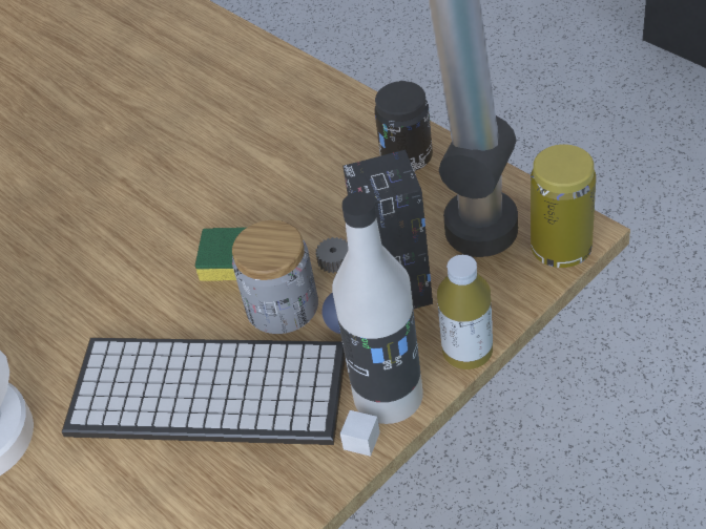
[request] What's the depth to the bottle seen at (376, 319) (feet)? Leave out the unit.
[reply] 3.8
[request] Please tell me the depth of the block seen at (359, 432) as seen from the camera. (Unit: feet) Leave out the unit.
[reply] 4.1
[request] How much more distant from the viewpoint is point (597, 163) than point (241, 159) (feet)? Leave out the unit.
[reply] 3.5
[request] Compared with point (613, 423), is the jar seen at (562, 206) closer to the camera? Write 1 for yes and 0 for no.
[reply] 1
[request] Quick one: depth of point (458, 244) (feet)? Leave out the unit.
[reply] 4.7
